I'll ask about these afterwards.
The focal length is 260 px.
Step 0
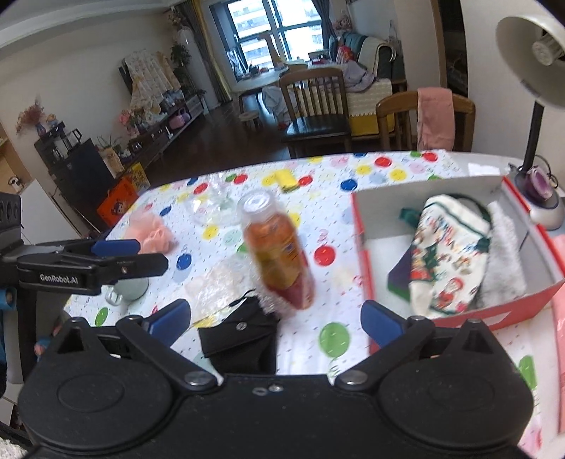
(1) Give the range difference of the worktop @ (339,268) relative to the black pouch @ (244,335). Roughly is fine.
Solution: It's 3 inches farther away.
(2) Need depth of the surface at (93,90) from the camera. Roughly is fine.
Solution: The depth is 83 inches.
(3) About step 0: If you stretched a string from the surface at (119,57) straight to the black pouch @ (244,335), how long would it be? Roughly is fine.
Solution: Looks like 153 inches.
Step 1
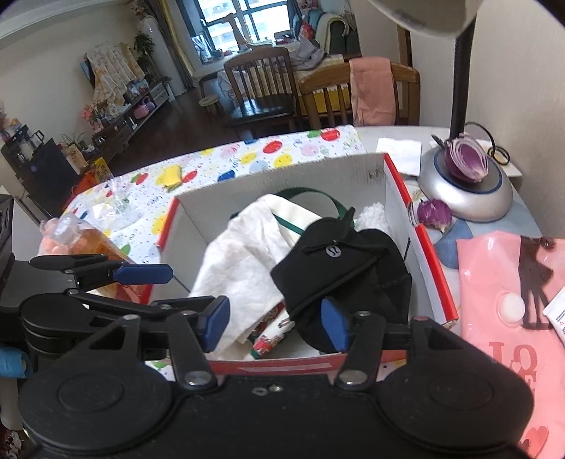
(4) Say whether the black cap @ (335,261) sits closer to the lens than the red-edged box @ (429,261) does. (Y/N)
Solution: N
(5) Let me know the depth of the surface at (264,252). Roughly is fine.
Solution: Roughly 10 inches.
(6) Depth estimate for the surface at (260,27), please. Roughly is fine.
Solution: The depth is 131 inches.
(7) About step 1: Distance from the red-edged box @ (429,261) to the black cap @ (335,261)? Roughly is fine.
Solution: Just about 3 inches.
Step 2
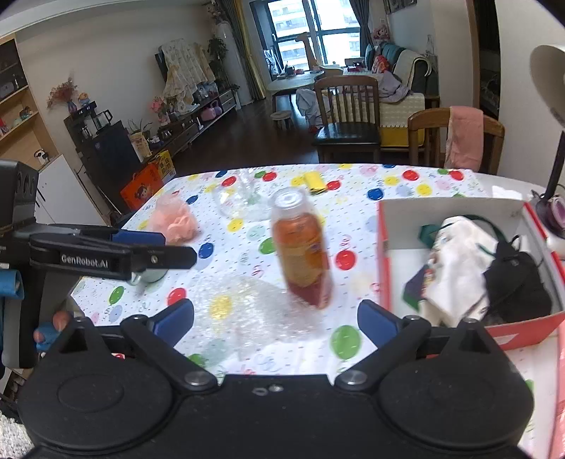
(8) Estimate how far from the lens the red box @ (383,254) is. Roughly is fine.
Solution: Close to 12 inches.
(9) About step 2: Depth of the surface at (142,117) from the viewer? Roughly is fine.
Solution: Estimated at 103 inches.
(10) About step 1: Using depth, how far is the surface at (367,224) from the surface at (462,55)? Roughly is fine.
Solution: 11 inches or so.
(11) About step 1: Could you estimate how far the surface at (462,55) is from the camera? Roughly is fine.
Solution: Roughly 9 inches from the viewpoint.
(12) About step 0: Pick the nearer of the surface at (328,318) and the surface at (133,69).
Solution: the surface at (328,318)
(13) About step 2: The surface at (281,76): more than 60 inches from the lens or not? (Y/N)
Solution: Y
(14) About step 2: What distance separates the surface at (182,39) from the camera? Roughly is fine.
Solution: Maybe 113 inches.
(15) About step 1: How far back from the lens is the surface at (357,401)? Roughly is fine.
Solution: 2 inches.
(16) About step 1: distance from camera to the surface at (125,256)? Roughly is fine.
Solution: 13 inches.
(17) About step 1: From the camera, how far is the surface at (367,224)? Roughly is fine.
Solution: Somewhere near 10 inches.
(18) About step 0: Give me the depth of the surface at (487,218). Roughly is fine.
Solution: That's 12 inches.
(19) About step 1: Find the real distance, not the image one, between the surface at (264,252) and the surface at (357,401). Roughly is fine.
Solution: 8 inches or so.
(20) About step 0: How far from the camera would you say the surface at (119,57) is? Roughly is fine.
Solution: It's about 94 inches away.
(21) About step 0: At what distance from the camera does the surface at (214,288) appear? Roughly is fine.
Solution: It's about 17 inches away.
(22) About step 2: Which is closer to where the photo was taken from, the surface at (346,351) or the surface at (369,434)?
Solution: The nearer one is the surface at (369,434).
